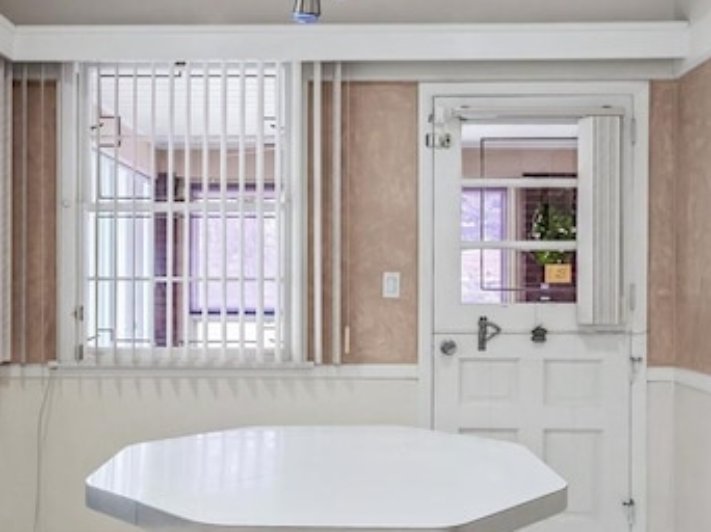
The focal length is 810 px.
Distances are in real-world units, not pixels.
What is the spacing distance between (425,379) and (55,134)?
1.94 metres

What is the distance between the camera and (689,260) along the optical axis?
3.42m

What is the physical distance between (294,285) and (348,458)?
1.43m

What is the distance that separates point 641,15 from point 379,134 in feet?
4.04

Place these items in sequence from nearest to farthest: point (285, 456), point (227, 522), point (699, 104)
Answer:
point (227, 522) < point (285, 456) < point (699, 104)

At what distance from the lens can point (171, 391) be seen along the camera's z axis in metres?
3.49

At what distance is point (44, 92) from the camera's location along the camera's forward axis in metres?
3.55

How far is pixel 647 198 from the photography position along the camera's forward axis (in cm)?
357

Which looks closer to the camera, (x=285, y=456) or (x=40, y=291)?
(x=285, y=456)

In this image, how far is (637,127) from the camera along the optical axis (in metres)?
3.58

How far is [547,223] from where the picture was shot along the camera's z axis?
11.8 feet

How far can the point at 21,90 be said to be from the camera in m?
3.53

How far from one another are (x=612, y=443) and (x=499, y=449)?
151 centimetres

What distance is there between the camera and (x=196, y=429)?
3.48m

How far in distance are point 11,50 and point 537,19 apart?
2.23 meters

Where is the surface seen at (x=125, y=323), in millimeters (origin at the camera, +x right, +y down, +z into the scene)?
(-993, 249, 3466)

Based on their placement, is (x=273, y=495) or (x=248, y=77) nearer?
(x=273, y=495)

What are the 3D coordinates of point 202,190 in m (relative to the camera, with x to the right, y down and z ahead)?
(-0.65, -0.32, 3.46)

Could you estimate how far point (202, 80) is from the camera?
3.47 metres

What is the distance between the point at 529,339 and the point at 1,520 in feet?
8.04

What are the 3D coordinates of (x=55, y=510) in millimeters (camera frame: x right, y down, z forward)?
(-1317, 1071, 3468)

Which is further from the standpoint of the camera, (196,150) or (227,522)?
(196,150)

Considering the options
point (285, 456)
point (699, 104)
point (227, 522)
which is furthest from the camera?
point (699, 104)
